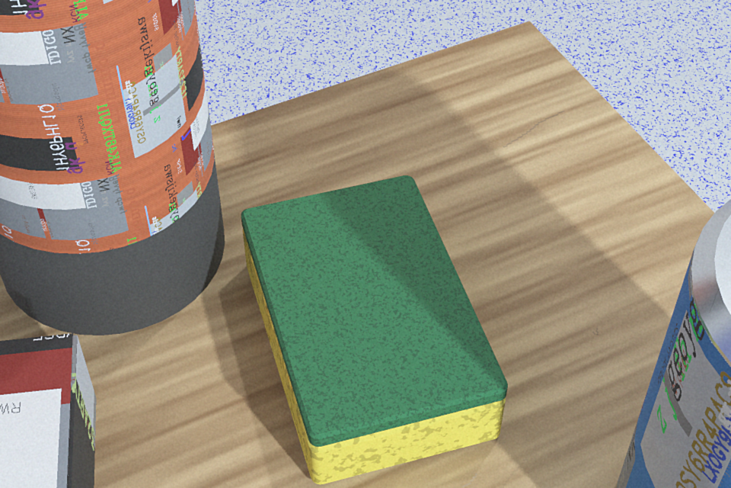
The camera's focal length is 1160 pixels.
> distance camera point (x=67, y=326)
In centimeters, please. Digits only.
36.8
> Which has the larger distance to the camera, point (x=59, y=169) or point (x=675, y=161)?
point (x=675, y=161)
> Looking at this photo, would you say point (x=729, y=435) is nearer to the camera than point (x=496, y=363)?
Yes
